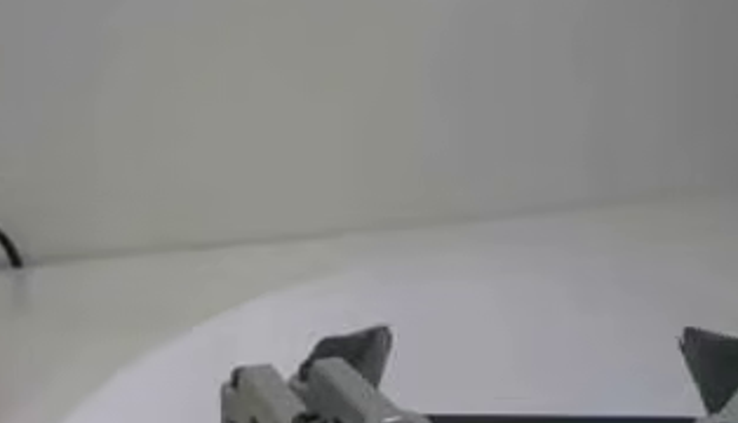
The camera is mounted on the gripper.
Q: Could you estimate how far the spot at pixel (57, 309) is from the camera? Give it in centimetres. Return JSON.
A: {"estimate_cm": 59.8}
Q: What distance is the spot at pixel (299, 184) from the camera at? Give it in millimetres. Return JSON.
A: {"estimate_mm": 669}
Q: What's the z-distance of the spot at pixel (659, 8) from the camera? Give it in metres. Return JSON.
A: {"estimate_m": 0.595}
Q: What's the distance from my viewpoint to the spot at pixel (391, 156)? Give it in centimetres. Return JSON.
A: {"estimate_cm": 65.4}
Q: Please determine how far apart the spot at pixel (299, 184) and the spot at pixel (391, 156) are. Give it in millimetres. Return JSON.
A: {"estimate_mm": 81}
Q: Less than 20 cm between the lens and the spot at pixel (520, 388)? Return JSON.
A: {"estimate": false}
